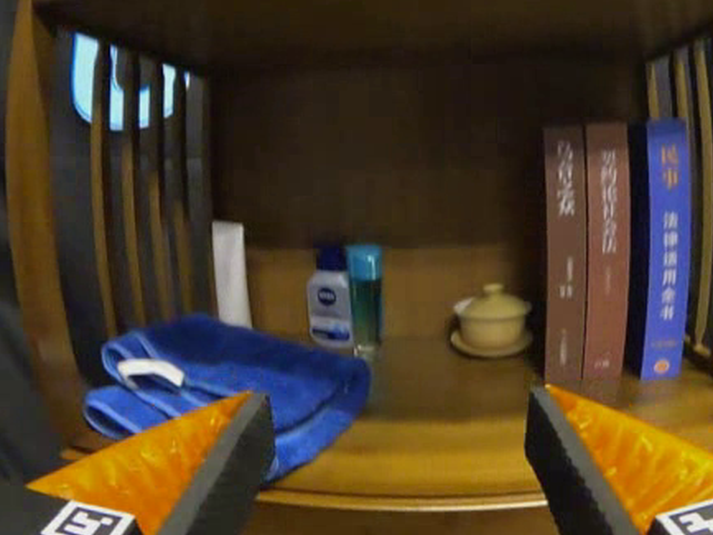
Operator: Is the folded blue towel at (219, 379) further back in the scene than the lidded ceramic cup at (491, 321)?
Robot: Nope
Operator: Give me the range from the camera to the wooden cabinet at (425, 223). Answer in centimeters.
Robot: I'd say 61.8 centimeters.
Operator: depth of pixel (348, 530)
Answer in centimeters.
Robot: That's 32.0 centimeters.
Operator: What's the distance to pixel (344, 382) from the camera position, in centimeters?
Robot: Close to 42.7 centimeters.
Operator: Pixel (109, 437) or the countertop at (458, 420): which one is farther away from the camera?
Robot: The countertop at (458, 420).
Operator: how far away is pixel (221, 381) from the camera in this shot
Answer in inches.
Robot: The camera is 15.1 inches from pixel (221, 381).
